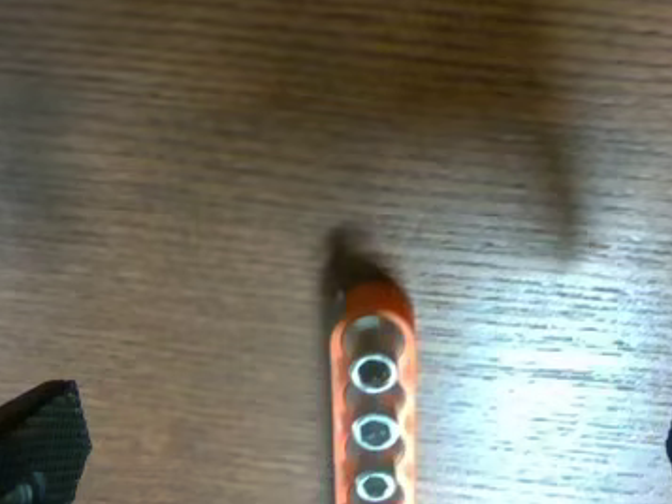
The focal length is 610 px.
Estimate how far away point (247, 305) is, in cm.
12.4
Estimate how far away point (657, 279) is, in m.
0.12
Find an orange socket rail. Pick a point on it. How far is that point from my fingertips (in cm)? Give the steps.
Where the fingertips would meet: pixel (369, 413), depth ≈ 9.5 cm
Orange socket rail: pixel (373, 345), depth ≈ 10.9 cm
Forward = object depth - fingertip depth = 10.9 - 9.5 = 1.4 cm
Right of the fingertips ≈ 0.1 cm
Down from the fingertips ≈ -0.7 cm
Total distance = sqrt(forward^2 + right^2 + down^2) = sqrt(1.4^2 + 0.1^2 + (-0.7)^2) = 1.6 cm
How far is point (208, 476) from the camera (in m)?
0.14
